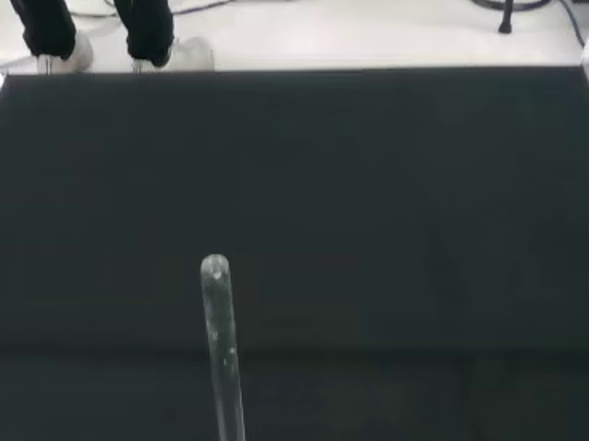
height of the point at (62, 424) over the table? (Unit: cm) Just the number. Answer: 0.0
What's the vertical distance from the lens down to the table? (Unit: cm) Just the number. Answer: 41.8
